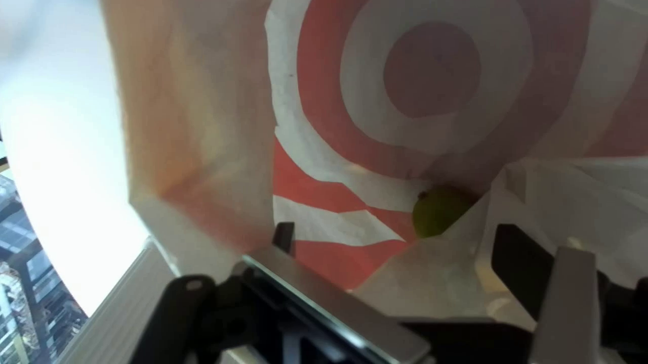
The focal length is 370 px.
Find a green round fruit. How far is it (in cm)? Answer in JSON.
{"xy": [438, 210], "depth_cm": 21.5}
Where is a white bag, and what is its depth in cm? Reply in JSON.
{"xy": [354, 229], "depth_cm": 25.7}
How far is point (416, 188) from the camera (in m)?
0.23
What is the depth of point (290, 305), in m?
0.09
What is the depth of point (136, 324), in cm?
26.3
